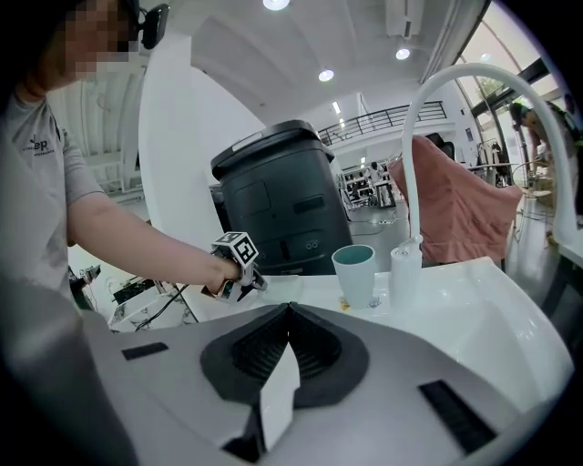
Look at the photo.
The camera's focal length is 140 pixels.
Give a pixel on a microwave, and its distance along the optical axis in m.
I can't see the microwave here.
